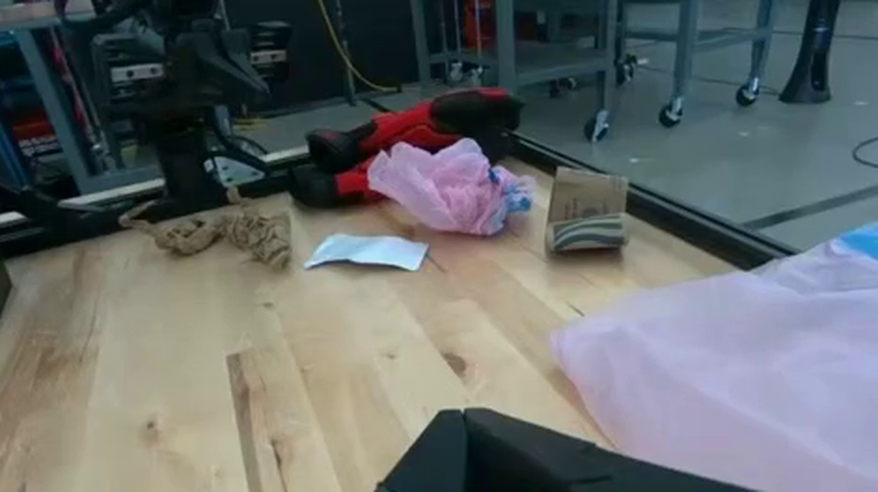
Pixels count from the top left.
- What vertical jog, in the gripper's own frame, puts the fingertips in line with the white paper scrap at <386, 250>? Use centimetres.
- You'd move 6.6 cm down.
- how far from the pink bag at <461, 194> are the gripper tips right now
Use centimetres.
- About 43.2 cm.
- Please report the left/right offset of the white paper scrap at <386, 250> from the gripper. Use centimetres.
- Just about 2.6 cm left.
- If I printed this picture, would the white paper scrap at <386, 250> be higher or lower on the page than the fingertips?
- In the picture, the white paper scrap at <386, 250> appears higher than the fingertips.
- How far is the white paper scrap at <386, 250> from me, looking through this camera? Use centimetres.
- Roughly 52.7 cm.
